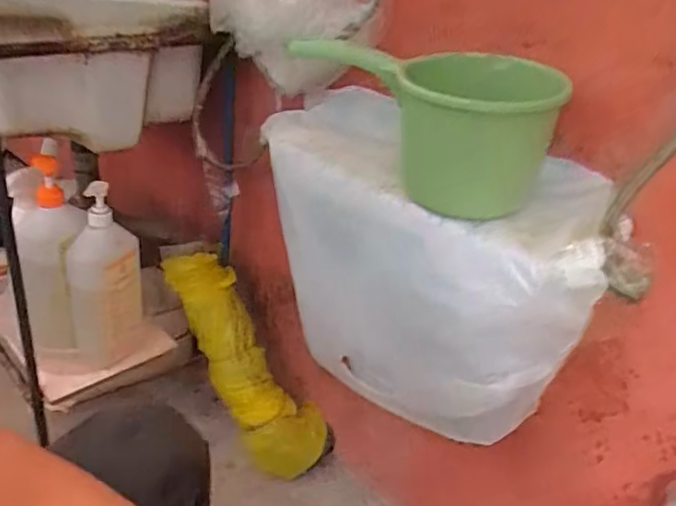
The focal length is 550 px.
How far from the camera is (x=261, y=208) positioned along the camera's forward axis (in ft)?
2.837

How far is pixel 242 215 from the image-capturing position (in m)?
0.895

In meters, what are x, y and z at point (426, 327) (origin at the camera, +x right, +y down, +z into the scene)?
(0.090, 0.075, 0.562)

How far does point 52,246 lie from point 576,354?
2.227 feet

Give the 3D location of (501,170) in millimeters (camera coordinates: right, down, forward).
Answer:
(210, -106, 709)

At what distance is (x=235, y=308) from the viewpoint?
0.892m

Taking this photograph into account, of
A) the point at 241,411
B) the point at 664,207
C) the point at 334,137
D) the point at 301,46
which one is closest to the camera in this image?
the point at 664,207

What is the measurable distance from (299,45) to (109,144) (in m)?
0.352

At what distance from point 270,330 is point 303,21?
55.8 centimetres

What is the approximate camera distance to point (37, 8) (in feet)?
2.210

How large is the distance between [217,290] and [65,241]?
0.754 ft

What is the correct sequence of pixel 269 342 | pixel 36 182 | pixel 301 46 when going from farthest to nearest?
pixel 269 342 → pixel 36 182 → pixel 301 46

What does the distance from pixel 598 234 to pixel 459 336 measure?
0.161m

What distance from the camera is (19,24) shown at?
0.610 m

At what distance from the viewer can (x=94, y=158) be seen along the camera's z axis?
786 millimetres

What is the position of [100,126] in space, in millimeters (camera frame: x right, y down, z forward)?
(-318, -170, 741)

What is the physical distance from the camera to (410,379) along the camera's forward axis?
0.625 m

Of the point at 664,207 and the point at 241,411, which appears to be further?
the point at 241,411

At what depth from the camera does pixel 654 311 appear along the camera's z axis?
0.533 m

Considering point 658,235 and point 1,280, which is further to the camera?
point 1,280

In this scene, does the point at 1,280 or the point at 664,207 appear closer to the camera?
the point at 664,207

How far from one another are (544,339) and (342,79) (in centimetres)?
36.4

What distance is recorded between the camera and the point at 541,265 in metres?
0.463
